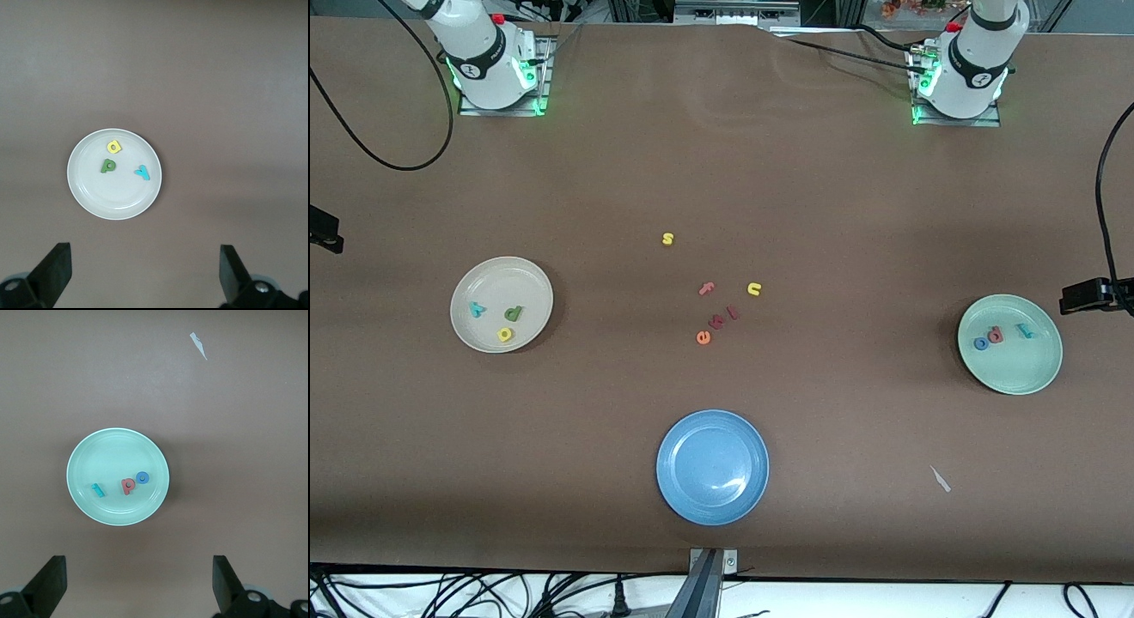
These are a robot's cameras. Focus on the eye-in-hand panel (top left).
Would you say the beige plate @ <110, 196> is wider than 5 in?
yes
